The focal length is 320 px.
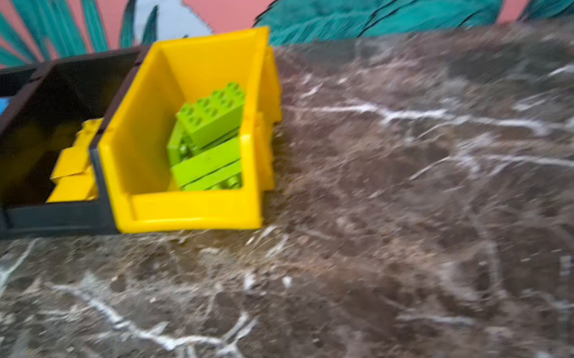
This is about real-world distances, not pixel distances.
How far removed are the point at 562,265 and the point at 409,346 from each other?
4.70 inches

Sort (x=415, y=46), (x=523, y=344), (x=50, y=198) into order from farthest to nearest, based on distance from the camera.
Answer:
(x=415, y=46) → (x=50, y=198) → (x=523, y=344)

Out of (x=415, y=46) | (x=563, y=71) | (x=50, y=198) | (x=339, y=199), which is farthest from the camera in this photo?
(x=415, y=46)

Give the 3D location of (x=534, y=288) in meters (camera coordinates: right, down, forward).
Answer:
(0.165, 0.069, 0.202)

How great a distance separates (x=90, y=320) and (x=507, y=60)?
46.1cm

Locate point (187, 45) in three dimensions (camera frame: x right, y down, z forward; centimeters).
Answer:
(-9.6, -11.9, 33.7)

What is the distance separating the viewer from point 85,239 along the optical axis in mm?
308

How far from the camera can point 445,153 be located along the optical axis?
29.0 cm

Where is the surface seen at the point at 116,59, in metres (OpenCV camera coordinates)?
(-0.173, -0.111, 0.354)

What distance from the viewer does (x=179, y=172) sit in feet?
0.949

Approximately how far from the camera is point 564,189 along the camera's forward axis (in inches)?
9.61

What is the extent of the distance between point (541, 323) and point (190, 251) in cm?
26.0

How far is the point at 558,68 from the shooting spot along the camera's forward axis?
33.0 cm

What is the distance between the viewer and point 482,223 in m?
0.240

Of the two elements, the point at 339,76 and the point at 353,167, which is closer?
the point at 353,167

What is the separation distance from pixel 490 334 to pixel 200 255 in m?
0.220

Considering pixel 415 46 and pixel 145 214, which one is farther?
pixel 415 46

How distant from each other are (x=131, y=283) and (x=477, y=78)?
383 mm

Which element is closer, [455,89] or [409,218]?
[409,218]

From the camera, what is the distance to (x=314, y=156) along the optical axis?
31.9 cm

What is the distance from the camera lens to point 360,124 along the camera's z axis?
334mm

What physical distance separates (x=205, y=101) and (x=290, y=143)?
9.0cm

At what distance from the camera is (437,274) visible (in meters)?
0.221
